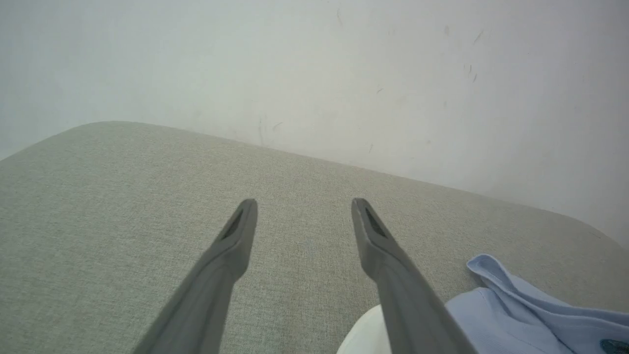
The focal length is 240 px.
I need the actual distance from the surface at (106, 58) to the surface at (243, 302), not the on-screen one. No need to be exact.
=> 0.60 m
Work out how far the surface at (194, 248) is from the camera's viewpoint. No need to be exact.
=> 0.21 m
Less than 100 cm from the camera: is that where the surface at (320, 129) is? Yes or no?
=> yes
